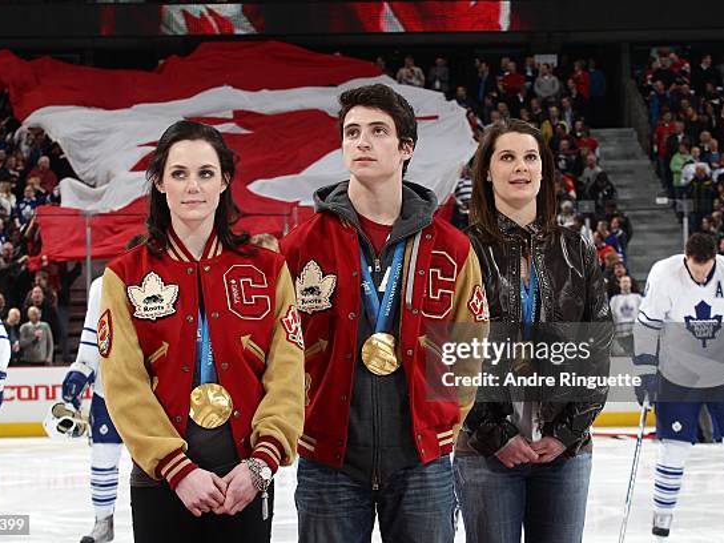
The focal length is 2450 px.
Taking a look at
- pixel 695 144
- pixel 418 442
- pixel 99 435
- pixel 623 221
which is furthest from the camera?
pixel 695 144

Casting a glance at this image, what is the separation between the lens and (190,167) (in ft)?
19.7

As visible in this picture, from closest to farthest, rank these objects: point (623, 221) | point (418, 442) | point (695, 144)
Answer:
point (418, 442) < point (623, 221) < point (695, 144)

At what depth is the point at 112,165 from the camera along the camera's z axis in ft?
106

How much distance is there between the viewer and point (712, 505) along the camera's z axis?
15161 mm

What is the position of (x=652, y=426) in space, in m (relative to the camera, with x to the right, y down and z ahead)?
(2.82, 1.50, 23.77)

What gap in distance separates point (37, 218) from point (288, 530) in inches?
559

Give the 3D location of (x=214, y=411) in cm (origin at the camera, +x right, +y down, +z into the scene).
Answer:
(-34, 33, 573)

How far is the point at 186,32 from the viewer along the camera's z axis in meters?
38.5

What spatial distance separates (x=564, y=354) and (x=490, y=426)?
1.01 feet

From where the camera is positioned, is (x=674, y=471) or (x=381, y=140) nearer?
(x=381, y=140)

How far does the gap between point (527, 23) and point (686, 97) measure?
2692 millimetres

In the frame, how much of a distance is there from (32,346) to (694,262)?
493 inches

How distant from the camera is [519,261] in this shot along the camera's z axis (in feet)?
21.6

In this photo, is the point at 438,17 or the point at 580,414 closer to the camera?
the point at 580,414

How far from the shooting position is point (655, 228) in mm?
30379

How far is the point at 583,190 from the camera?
108ft

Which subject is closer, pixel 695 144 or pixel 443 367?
pixel 443 367

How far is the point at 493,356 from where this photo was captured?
6.43m

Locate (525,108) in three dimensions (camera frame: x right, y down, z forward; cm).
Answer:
(252, -252, 3788)

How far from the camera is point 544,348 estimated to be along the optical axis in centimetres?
650

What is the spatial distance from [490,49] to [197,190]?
125 ft

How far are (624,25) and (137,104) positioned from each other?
25.0ft
